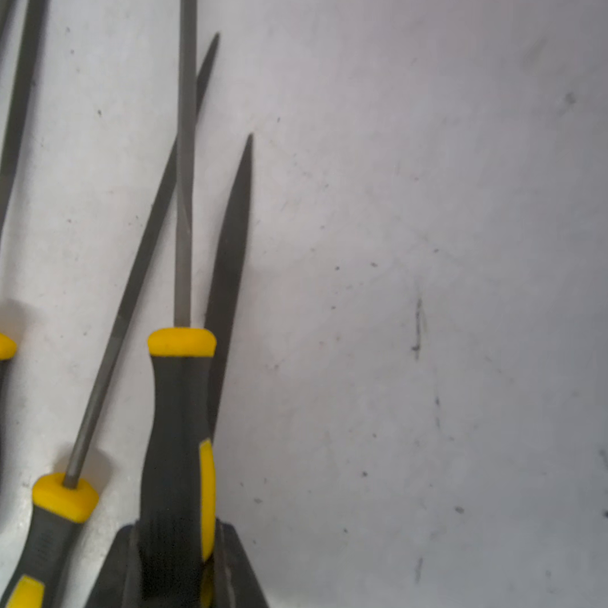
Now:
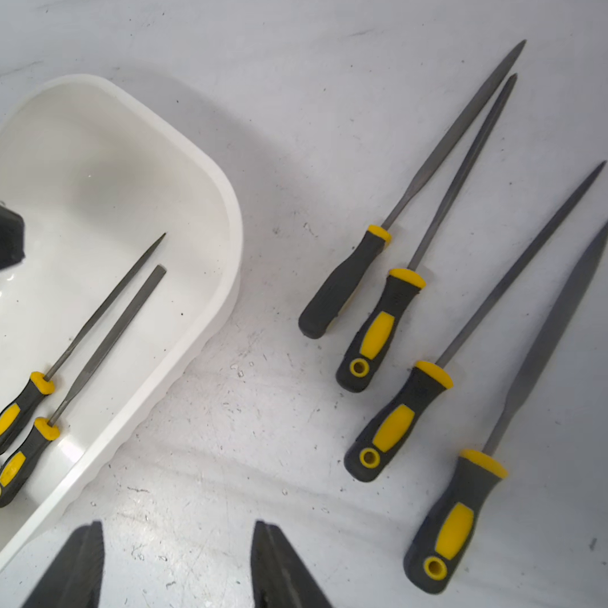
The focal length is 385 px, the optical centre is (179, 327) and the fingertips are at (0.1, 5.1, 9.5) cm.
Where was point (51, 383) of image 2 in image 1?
out of view
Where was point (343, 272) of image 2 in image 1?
out of view
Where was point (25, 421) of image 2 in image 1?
out of view
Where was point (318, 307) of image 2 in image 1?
out of view
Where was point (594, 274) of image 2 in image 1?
[246, 243]
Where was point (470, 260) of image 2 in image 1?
[79, 268]
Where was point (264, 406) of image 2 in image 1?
out of view
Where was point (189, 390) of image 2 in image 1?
out of view
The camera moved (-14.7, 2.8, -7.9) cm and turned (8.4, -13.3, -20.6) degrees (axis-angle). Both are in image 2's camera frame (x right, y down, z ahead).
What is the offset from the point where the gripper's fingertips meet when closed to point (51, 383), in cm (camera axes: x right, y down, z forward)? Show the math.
Match in image 1: out of view, so can't triangulate
Estimated depth ≈ 25.5 cm
Right of the camera ≈ -8.5 cm
Down from the camera ≈ 3.5 cm
Offset = (right, down, depth) - fingertips = (-8.5, 3.5, 25.5) - (0.1, 5.1, 9.5) = (-8.6, -1.6, 16.0) cm
Between the fingers? no
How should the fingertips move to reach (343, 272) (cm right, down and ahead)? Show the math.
Match in image 1: out of view, so can't triangulate
Estimated depth ≈ 19.9 cm
Right of the camera ≈ 8.5 cm
Down from the camera ≈ -2.6 cm
Offset = (right, down, depth) - fingertips = (8.5, -2.6, 19.9) - (0.1, 5.1, 9.5) = (8.4, -7.7, 10.4) cm
Between the fingers? no
